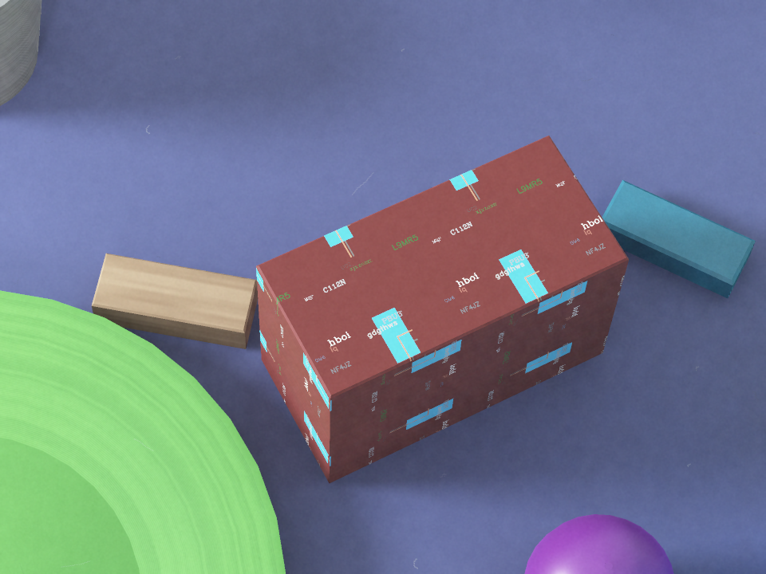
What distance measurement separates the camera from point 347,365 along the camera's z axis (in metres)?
0.765

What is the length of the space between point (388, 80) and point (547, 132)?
2.85 inches

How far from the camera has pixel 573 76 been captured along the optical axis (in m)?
0.921

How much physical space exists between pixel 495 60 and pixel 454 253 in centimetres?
16.4

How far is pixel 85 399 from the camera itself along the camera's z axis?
0.834m

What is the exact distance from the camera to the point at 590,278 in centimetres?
78.5

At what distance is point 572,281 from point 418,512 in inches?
4.53

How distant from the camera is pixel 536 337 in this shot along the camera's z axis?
0.809m

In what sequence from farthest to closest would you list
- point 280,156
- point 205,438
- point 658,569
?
1. point 280,156
2. point 205,438
3. point 658,569

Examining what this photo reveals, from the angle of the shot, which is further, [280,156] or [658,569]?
[280,156]

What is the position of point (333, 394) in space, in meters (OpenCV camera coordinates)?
(-0.017, 0.038, 0.760)

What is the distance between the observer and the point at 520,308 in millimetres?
777

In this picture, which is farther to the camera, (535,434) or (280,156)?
(280,156)

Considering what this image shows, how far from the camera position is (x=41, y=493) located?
2.704ft

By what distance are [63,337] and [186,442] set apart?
6.6 centimetres

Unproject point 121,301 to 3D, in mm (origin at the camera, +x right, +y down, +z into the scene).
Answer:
(-104, 6, 848)

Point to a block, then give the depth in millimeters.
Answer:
[677,238], 870 millimeters

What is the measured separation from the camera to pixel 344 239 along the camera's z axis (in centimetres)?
78.8
